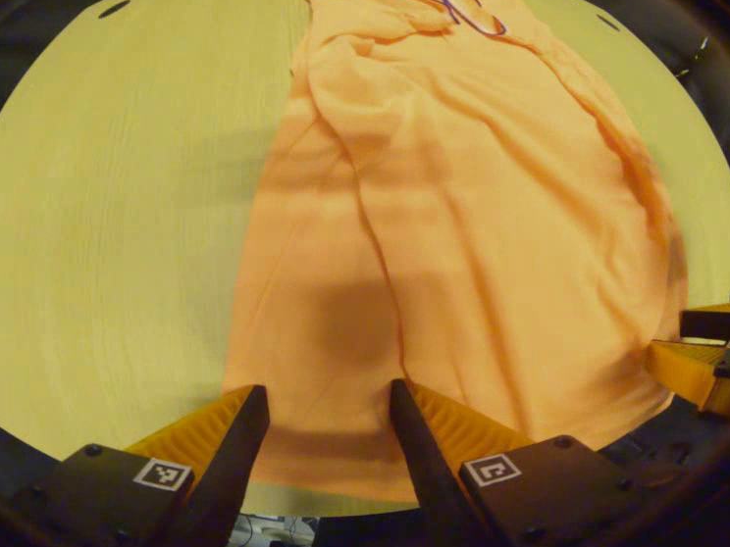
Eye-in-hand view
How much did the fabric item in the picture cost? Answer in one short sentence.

I can't tell from the photo how much it cost.

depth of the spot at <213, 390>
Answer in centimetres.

13.8 cm

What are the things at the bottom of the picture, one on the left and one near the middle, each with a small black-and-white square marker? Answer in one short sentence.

They are the fingers of a gripper.

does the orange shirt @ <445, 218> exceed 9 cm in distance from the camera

yep

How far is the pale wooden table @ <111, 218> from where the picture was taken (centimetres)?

14.1 cm

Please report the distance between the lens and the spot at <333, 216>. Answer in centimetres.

15.2 cm

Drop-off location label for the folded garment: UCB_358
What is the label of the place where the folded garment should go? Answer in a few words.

UCB_358

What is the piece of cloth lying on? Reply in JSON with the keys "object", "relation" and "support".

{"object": "cloth", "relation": "on", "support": "table"}

